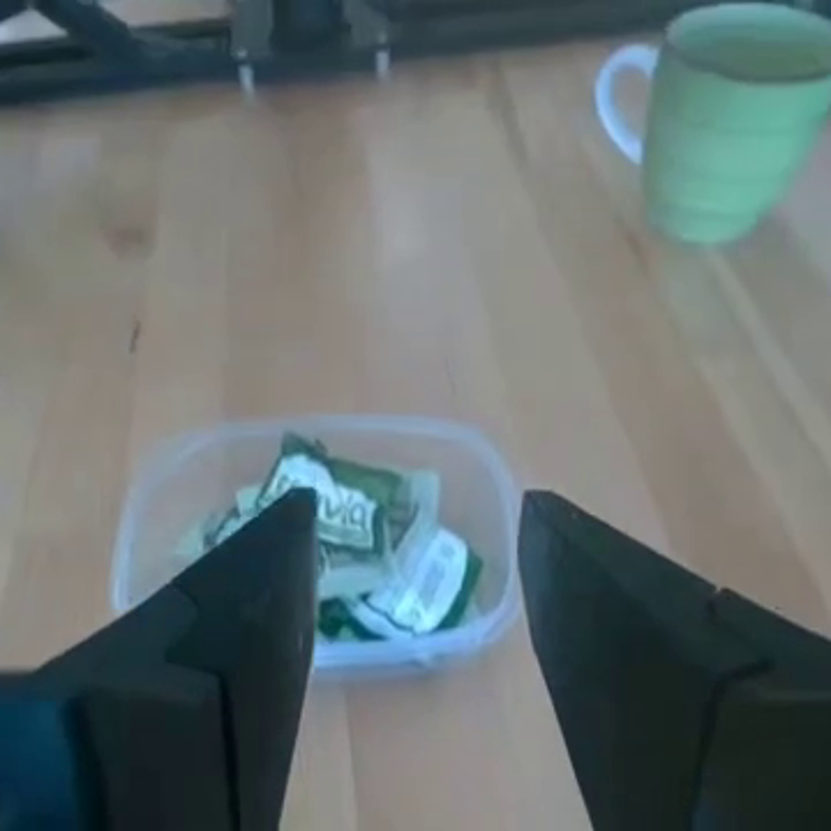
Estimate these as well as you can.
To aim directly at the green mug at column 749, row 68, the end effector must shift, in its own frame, up.
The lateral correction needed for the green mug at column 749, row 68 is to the right.
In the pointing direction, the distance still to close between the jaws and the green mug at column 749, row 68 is 295 millimetres.
